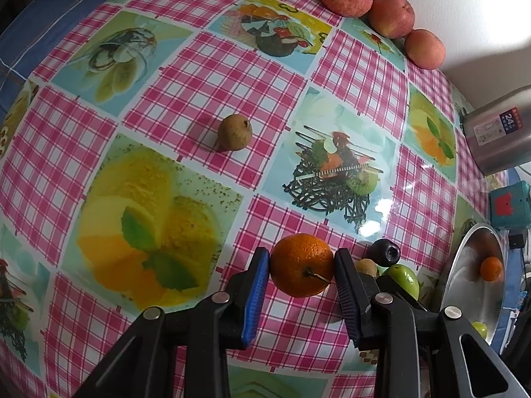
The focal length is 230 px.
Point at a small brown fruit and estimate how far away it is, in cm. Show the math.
Position in the image: (234, 134)
Edge pixels: (217, 132), (252, 132)
Size in pixels = 252 - 217 = 35 px
Real size ≈ 2.4 cm
Distance = focal length · real size / size in pixels = 230 · 2.4 / 35 = 15.8 cm
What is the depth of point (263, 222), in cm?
16.9
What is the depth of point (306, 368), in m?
0.153
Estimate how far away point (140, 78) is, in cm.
14.9
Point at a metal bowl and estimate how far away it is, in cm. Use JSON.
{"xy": [461, 287], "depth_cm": 25.0}
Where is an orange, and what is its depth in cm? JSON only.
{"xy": [300, 256], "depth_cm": 11.2}
